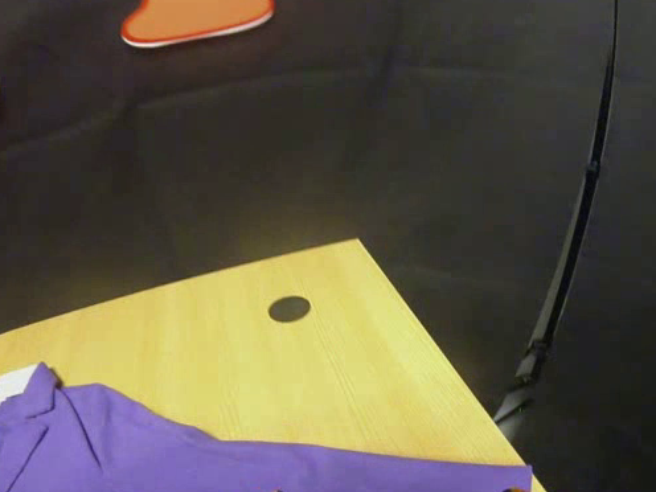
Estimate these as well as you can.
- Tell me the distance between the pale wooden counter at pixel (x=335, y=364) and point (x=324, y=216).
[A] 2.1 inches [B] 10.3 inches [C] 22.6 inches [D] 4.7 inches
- B
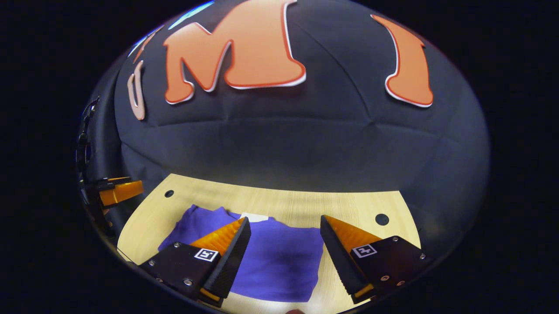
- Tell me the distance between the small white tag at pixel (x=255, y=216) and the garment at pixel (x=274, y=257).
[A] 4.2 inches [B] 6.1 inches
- B
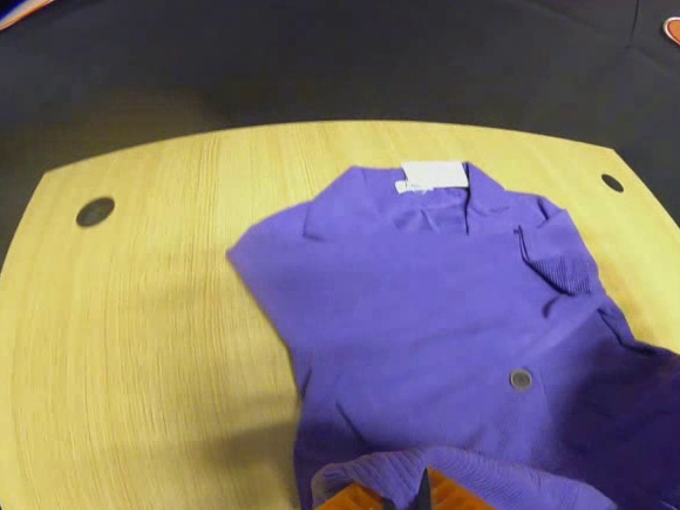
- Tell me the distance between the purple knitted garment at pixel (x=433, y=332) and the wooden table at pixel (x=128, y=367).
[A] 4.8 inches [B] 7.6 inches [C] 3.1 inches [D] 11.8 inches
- D
